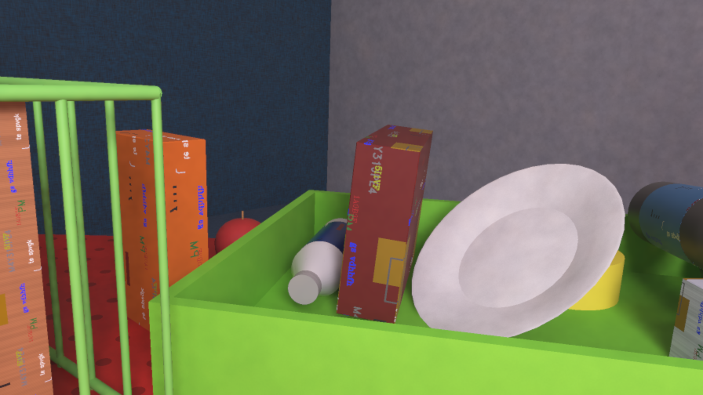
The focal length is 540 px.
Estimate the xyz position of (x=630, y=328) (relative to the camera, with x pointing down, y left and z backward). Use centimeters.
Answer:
(12.6, -26.8, -51.6)

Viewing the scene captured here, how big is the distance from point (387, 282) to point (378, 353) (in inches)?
6.30

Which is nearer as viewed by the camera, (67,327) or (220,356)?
(220,356)

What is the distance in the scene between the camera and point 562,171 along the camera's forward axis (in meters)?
0.55

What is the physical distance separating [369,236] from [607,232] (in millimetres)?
205

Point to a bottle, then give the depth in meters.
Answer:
(318,264), 0.534 meters

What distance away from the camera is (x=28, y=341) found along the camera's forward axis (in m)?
0.27

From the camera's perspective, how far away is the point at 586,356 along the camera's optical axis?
315 mm

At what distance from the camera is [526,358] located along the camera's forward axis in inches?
12.69

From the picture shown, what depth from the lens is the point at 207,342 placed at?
14.37 inches

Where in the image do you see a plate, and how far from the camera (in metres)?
[519, 251], 0.527 metres

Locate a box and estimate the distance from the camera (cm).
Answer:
[143,213], 45.9 cm

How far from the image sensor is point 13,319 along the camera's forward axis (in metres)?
0.26

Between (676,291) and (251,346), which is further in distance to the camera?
(676,291)

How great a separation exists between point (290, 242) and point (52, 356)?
0.928ft

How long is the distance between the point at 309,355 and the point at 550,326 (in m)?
0.27

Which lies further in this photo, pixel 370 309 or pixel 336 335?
pixel 370 309

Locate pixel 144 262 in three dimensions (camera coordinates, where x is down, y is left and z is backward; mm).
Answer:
(57, 181, -470)

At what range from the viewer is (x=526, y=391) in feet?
1.07

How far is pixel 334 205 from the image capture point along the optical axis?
0.74m
